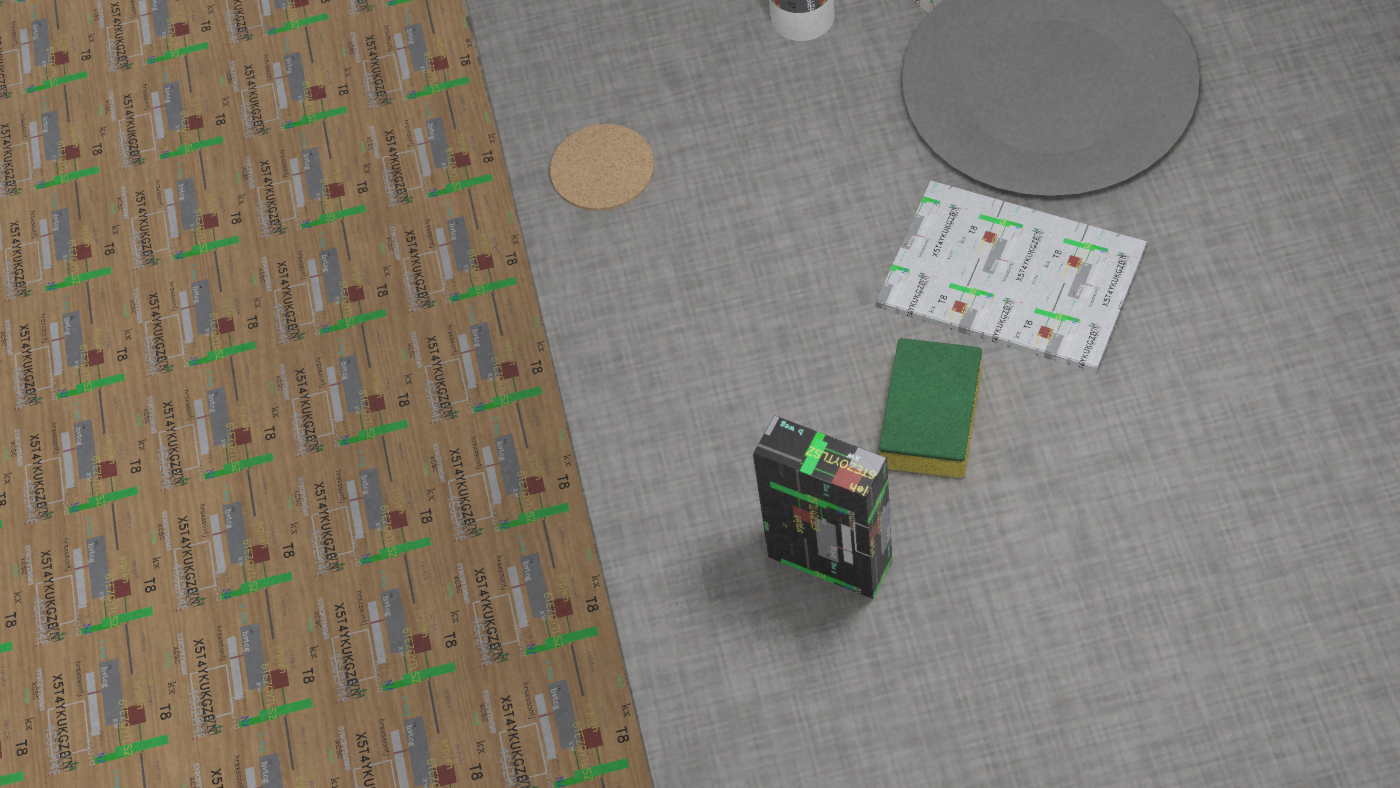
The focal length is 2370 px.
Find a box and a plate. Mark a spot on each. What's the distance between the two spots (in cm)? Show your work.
Box: at (824, 506), depth: about 180.3 cm
Plate: at (1050, 90), depth: about 214.6 cm
Offset across the image: about 42.5 cm
Depth offset = 214.6 - 180.3 = 34.3 cm
Distance = sqrt(offset across the image^2 + depth offset^2) = sqrt(42.5^2 + 34.3^2) = 54.6 cm
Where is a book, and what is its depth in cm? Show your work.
Location: (1012, 276)
Opposite edges: (903, 242), (1122, 307)
Span in pixels = sqrt((1122 - 903)^2 + (307 - 242)^2) = 228 px
Actual span: about 19.9 cm
Depth = focal length * actual span / span in pixels = 2370 * 19.9 / 228 = 206.9 cm
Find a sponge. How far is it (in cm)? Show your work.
Location: (931, 407)
Opposite edges: (920, 472), (940, 343)
Span in pixels = sqrt((940 - 920)^2 + (472 - 343)^2) = 131 px
Actual span: about 11.4 cm
Depth = focal length * actual span / span in pixels = 2370 * 11.4 / 131 = 206.2 cm
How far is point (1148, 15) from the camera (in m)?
2.167
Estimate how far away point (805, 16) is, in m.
2.178
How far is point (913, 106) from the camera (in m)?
2.135
